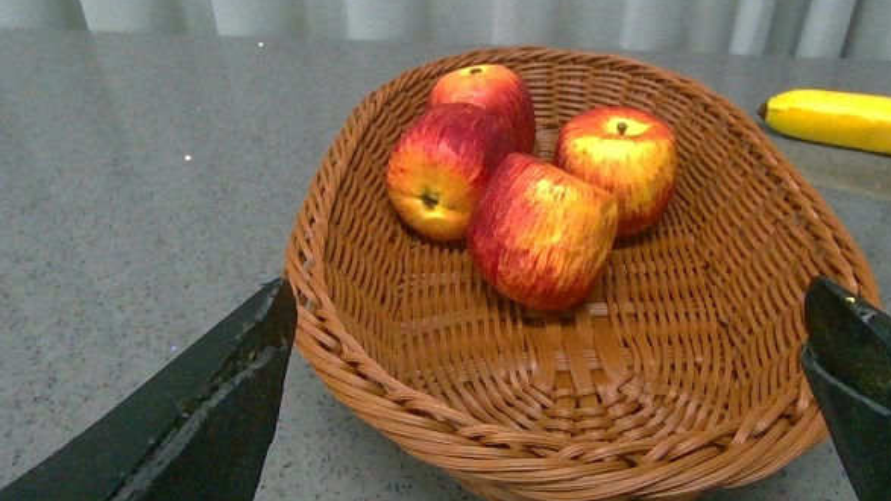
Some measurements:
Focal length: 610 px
**How far are the gripper fingertips from the brown woven wicker basket located at column 656, row 395?**
Something like 177 mm.

